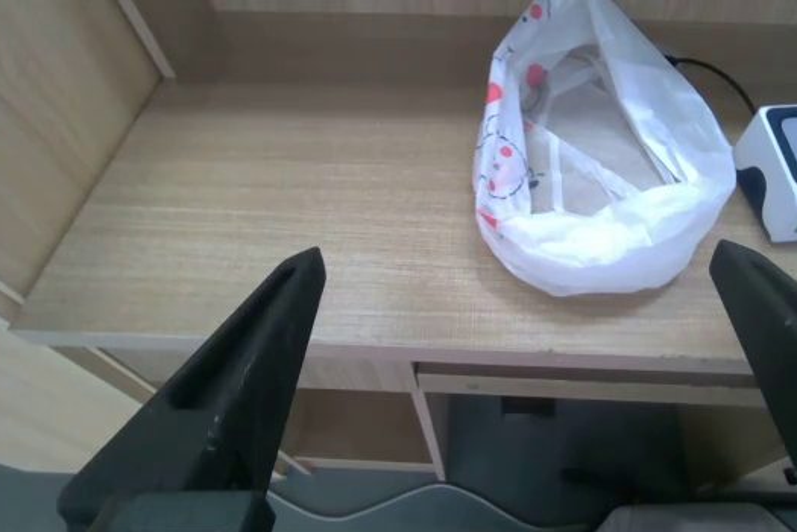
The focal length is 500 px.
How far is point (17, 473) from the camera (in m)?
1.05
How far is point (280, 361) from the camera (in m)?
0.10
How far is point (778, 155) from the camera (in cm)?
42.6
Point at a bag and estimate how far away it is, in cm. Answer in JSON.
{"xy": [606, 169], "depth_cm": 48.4}
